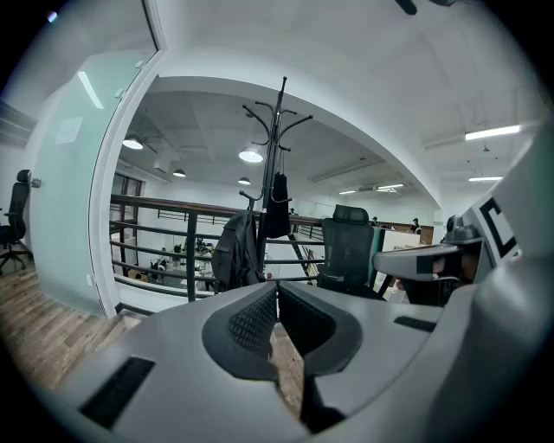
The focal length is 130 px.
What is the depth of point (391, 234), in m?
1.412
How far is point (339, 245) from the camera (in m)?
1.046
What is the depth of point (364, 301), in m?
0.059
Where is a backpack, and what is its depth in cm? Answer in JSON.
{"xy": [237, 250], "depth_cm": 48.0}
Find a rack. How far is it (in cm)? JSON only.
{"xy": [272, 163], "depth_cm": 63.3}
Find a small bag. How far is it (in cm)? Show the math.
Pixel: (277, 205)
Edges: (276, 238), (279, 172)
Apparent span = √((279 - 276)² + (238 - 172)²) = 66 px
Physical span ≈ 34.0 cm
Depth = focal length · physical span / apparent span = 130 · 34.0 / 66 = 67.0 cm
